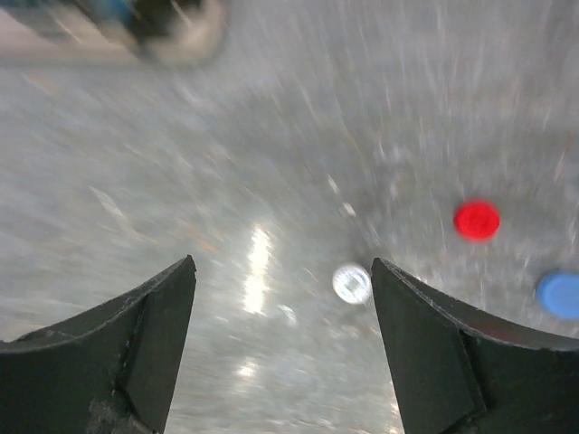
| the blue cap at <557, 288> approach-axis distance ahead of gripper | 4.7 cm |
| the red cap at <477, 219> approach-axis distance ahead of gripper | 9.5 cm |
